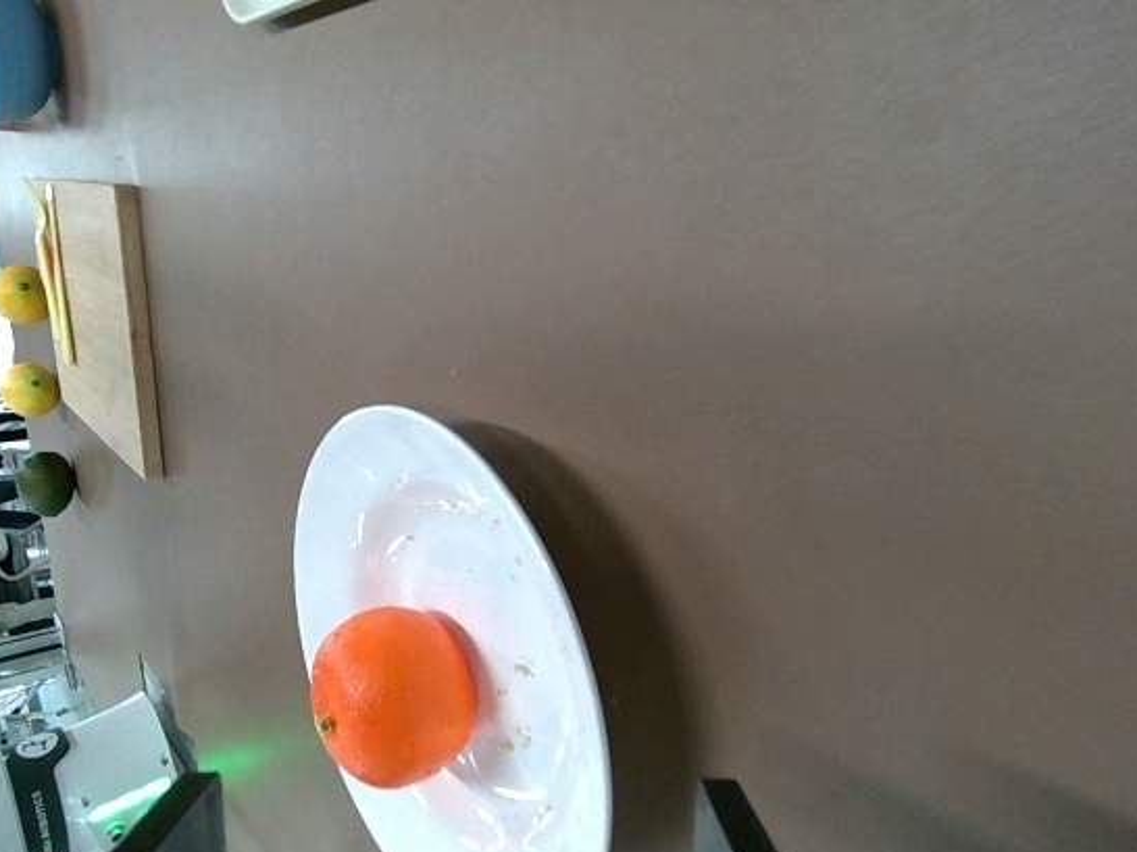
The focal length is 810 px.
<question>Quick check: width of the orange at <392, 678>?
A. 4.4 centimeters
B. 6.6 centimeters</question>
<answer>B</answer>
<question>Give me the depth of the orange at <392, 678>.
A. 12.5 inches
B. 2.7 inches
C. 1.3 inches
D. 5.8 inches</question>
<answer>A</answer>
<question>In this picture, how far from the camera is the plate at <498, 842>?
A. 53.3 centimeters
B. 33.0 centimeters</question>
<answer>B</answer>
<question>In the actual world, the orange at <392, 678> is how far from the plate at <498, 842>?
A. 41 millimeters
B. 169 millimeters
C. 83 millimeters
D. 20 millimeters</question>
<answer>C</answer>
